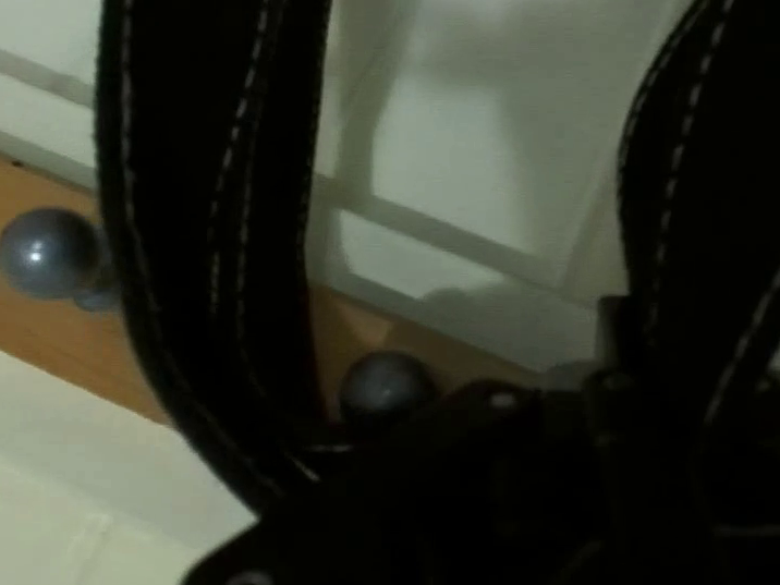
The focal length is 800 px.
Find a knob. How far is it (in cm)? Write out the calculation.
Location: (52, 248)
Edges: (50, 299), (72, 211)
Size in the image = √((72 − 50)² + (299 − 211)²) = 91 px
Real size ≈ 1.9 cm
Distance from the camera = focal length × real size / size in the image = 800 × 1.9 / 91 = 16.7 cm
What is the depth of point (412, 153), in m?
0.238
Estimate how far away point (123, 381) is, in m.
0.180
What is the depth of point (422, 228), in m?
0.228
